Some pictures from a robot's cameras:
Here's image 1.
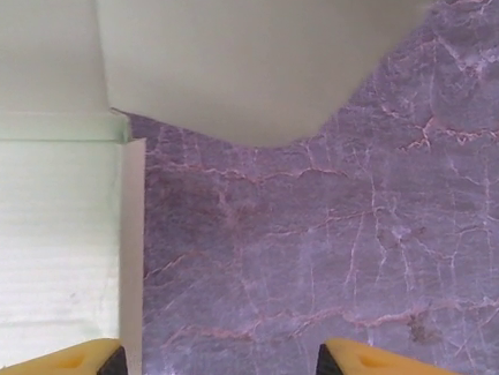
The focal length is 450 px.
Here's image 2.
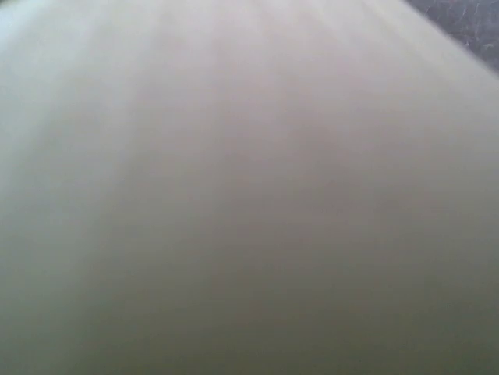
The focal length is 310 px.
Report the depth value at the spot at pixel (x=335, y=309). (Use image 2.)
3.1 inches.
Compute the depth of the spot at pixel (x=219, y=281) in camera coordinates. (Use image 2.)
3.3 inches.
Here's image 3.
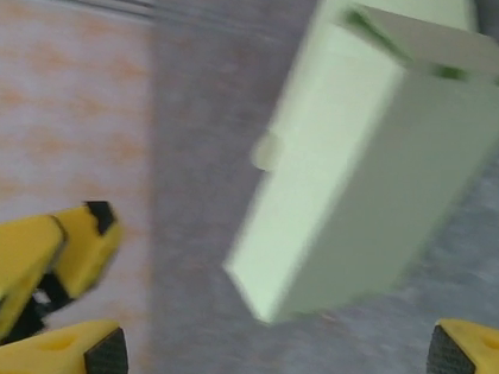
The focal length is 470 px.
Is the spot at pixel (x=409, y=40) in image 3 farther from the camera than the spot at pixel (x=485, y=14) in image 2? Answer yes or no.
No.
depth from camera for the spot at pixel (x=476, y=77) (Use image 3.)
7.1 inches.
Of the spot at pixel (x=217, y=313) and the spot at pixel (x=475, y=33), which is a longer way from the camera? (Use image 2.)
The spot at pixel (x=475, y=33).
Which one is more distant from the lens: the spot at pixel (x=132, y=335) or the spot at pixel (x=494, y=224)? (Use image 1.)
The spot at pixel (x=494, y=224).
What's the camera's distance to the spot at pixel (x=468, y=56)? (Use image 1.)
6.4 inches.
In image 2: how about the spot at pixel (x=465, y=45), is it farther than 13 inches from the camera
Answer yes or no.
No.
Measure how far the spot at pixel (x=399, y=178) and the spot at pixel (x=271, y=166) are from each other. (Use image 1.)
1.9 inches.
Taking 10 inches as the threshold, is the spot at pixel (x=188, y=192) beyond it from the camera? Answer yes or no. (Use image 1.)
No.
